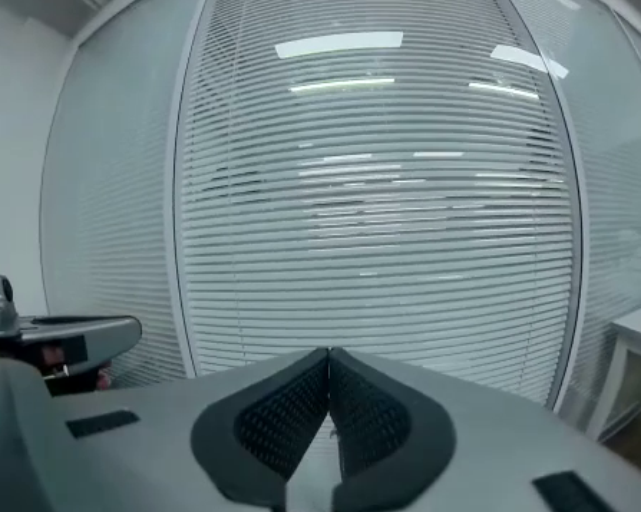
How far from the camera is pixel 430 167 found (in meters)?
0.359

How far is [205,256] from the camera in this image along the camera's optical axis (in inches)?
17.38

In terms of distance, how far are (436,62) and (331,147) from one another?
0.309 metres

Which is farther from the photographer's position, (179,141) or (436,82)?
(179,141)

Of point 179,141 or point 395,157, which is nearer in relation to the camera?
point 395,157

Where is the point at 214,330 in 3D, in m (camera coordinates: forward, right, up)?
(0.452, -0.239, -0.168)

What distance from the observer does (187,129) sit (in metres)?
0.428

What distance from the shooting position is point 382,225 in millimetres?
383

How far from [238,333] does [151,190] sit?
41.5 cm

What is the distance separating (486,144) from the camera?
0.334 meters

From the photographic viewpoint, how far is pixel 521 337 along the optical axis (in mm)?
356

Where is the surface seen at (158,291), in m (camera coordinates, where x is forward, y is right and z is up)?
(0.476, -0.407, -0.092)

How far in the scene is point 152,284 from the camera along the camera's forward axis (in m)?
0.477

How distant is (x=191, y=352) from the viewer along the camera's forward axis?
0.468 metres

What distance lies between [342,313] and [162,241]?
449mm

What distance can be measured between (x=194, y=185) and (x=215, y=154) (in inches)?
3.33

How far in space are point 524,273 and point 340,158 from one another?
1.469ft

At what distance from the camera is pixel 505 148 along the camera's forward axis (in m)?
0.327

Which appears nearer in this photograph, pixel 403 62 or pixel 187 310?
pixel 403 62

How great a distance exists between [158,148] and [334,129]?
44.9cm

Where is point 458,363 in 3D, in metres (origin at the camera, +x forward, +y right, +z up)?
(0.383, 0.288, -0.231)
